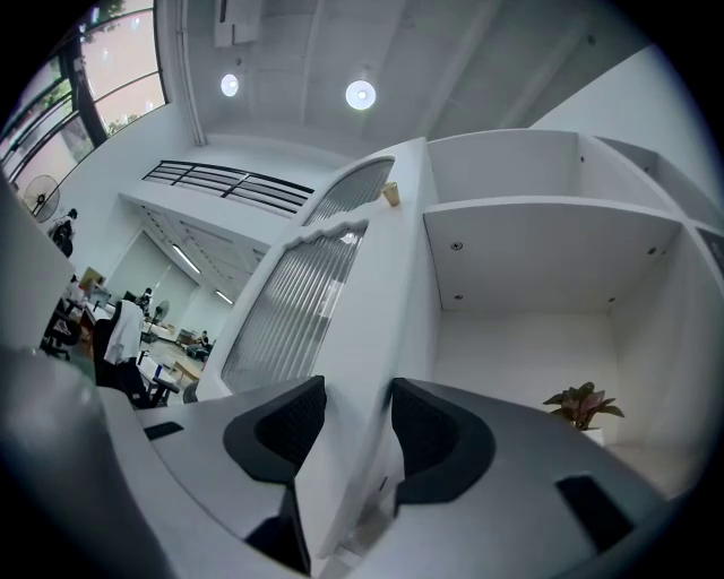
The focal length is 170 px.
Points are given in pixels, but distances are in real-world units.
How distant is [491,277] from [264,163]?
13.675ft

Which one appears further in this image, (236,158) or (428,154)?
(236,158)

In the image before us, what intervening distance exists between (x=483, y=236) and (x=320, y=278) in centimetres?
20.6

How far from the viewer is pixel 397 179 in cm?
21.5

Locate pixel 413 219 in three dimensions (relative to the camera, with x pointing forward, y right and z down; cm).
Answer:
(15.4, 5.4, -7.1)

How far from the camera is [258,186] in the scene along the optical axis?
2357 mm

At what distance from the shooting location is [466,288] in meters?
0.270

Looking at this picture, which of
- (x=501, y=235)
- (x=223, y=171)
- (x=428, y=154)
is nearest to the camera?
(x=501, y=235)

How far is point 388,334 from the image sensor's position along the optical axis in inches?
4.54

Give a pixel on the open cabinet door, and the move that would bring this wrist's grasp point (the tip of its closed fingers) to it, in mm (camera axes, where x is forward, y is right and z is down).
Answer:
(338,329), offset (24, -8, -25)

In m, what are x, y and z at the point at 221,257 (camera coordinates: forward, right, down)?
(2.985, -2.864, -0.759)

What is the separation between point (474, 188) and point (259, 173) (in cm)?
359.9

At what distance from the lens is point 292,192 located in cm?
246.6

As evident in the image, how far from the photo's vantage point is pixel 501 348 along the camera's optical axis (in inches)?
10.09

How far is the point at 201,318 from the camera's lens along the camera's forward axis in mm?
4874

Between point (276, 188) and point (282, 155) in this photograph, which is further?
point (282, 155)

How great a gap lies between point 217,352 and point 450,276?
1.306ft

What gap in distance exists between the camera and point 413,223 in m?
0.153
